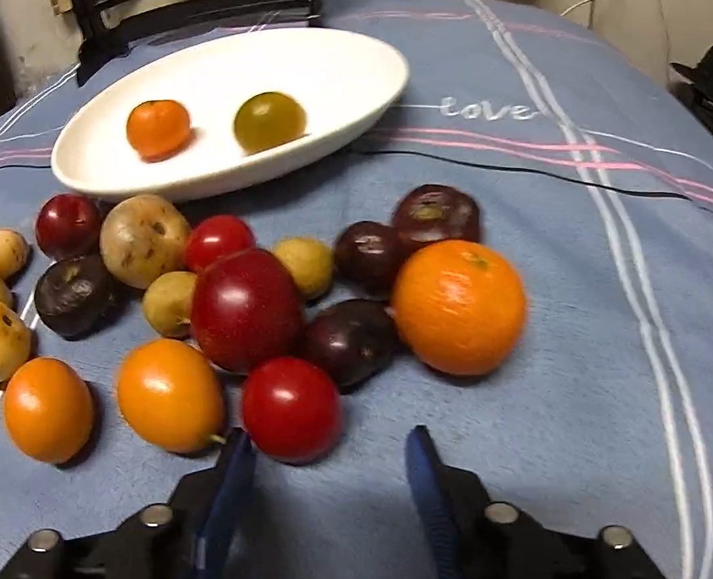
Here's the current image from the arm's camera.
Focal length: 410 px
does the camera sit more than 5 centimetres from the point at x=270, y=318 yes
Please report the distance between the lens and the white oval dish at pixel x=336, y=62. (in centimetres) Its depth is about 29.7 centimetres.
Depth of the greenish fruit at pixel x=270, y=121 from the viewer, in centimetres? About 19.4 centimetres from the camera.
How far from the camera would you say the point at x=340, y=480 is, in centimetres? 11.5 centimetres from the camera.
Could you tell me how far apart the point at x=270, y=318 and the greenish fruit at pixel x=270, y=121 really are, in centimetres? Close to 12.4 centimetres.
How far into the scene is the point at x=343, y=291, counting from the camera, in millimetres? Maybe 163 millimetres.
